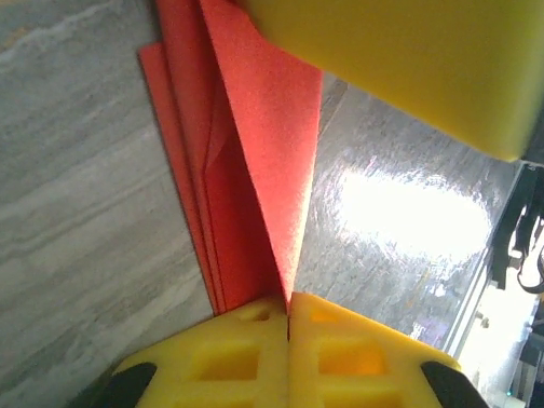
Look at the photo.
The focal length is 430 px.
Lining up the fingers on the red sheet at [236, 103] means moving them 0.3 in left and 2.0 in up.
The red sheet lies at roughly 2.7 in from the camera.
